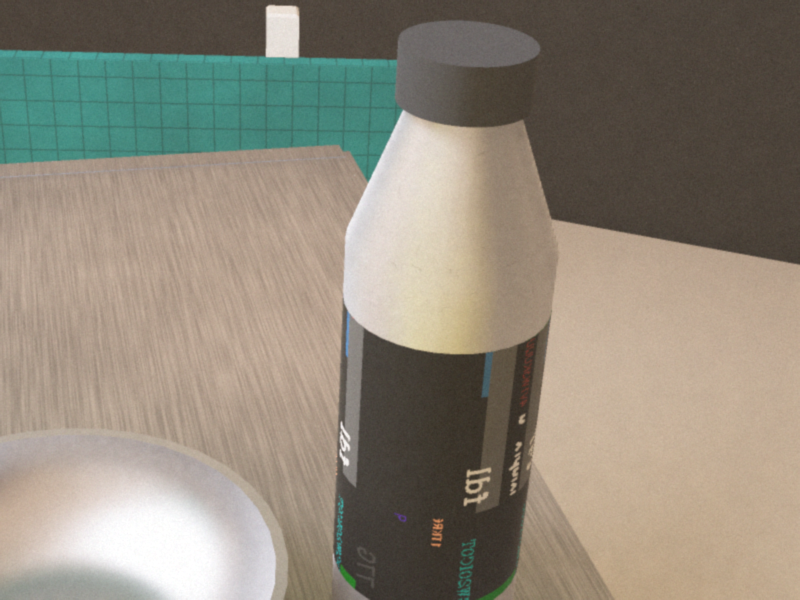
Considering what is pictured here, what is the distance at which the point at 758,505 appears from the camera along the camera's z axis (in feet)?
8.41

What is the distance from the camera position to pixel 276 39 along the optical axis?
1.98 meters

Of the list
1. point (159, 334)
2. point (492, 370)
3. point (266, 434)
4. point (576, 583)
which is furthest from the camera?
point (159, 334)

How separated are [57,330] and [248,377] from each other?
74mm

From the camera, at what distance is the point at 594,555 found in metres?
2.40

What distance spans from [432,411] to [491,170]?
0.186 feet

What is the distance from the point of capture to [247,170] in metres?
0.58

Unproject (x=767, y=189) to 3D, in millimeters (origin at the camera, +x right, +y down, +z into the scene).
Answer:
(978, -294, 3415)

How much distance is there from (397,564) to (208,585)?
0.174 feet

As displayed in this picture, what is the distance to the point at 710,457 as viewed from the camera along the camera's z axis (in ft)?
8.84

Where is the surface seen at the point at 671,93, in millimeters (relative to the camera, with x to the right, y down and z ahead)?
(713, -542, 3372)

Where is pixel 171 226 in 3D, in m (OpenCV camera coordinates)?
(-0.094, -0.030, 0.527)

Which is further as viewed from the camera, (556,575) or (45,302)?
(45,302)

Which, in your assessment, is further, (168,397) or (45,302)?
(45,302)

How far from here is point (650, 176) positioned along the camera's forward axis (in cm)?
349.6

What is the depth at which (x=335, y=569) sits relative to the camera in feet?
1.10

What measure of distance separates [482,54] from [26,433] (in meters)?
0.17

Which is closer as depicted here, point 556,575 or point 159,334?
point 556,575

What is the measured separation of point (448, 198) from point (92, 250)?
10.61 inches

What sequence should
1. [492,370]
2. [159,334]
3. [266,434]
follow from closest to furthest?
[492,370] < [266,434] < [159,334]

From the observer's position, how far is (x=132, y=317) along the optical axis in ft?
1.52

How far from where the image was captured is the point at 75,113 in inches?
45.23

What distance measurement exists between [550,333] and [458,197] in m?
2.85
